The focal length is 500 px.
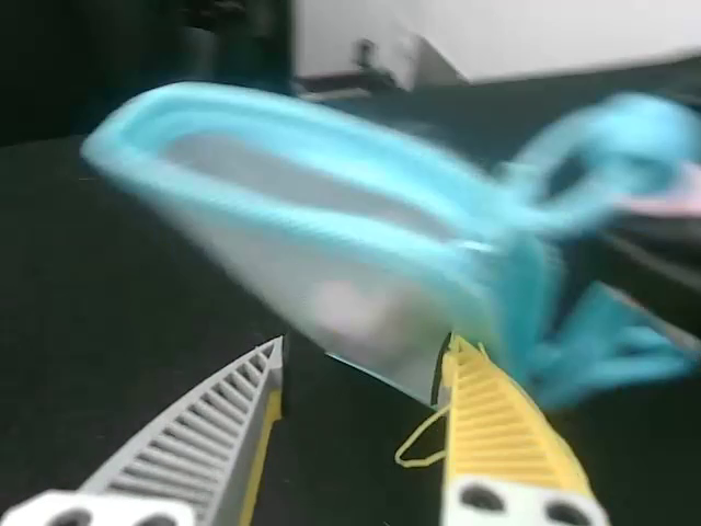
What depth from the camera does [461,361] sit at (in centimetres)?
12.9

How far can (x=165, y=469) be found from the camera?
3.84 inches

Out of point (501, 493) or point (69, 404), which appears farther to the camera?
point (69, 404)

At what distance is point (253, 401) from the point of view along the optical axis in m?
0.120

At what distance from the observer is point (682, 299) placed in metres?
0.076

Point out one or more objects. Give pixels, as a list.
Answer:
- pouch [329,236]

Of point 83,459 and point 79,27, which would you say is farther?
point 79,27

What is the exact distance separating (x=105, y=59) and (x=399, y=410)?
513mm

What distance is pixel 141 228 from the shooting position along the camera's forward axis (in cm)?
40.1

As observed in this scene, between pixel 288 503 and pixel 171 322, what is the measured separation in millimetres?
145

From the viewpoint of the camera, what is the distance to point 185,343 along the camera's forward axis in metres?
0.329

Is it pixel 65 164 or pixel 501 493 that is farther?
pixel 65 164

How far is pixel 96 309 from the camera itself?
0.347 meters

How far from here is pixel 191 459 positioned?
0.101m

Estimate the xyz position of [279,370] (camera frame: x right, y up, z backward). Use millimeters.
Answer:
(-16, -31, -137)

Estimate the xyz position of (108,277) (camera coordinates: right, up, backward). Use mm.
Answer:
(-168, -15, -366)

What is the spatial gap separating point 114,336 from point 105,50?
382mm

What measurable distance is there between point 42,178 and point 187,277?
18.9cm
